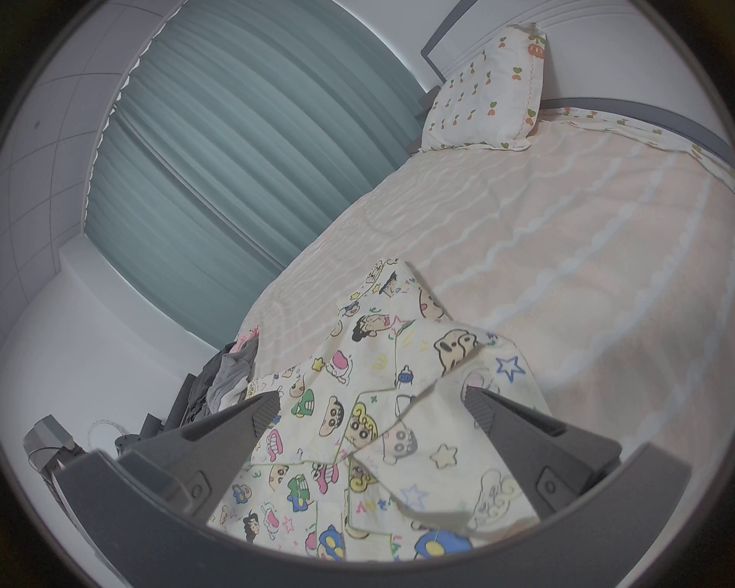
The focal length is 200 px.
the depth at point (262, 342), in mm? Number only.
651
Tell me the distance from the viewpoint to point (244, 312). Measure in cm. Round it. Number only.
185
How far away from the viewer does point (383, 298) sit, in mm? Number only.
305
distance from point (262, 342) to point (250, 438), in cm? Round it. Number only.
68
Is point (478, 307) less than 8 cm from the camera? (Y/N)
N
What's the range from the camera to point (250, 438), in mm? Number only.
63
